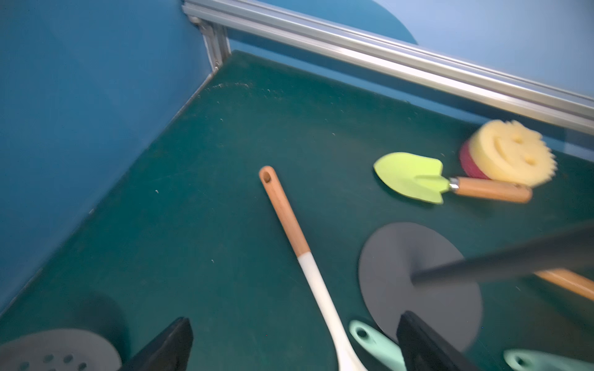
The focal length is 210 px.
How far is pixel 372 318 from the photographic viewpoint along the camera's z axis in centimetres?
22.1

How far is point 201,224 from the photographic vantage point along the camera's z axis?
10.28 inches

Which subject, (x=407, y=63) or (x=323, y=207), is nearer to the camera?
(x=323, y=207)

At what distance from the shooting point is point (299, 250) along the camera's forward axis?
23.9 cm

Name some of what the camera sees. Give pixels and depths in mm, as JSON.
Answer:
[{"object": "mint-green handle", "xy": [376, 344], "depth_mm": 205}, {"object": "wood-handled skimmer", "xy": [284, 212], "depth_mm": 255}]

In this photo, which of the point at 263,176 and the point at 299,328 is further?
the point at 263,176

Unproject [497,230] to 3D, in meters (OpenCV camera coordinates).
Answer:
(0.277, 0.037, 0.281)

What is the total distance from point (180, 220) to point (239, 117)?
0.597 feet

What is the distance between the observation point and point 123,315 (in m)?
0.214

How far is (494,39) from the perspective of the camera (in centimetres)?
27.8

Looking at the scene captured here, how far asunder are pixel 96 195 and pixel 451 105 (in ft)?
1.824

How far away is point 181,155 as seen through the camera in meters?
0.305

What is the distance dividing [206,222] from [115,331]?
5.11 inches

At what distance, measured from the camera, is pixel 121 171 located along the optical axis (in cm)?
31.6

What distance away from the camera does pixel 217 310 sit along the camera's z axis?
221mm

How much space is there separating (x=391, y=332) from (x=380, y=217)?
124mm

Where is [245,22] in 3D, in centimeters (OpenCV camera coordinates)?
(-7.7, -26.8, 33.4)

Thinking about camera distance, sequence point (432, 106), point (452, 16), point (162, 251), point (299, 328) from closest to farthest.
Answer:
point (299, 328), point (162, 251), point (452, 16), point (432, 106)
